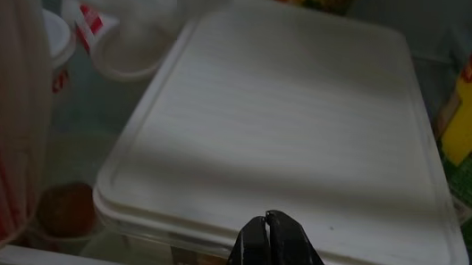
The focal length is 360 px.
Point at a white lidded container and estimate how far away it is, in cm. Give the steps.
Location: (279, 116)
Edges: (141, 101), (443, 174)
Size in the image = √((443 − 141)² + (174 − 101)²) = 311 px
Physical size ≈ 18.3 cm
Distance = focal length × physical size ÷ size in the image = 360 × 18.3 ÷ 311 = 21.2 cm
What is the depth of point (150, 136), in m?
0.200
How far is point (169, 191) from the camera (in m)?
0.179
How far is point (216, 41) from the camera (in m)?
0.265
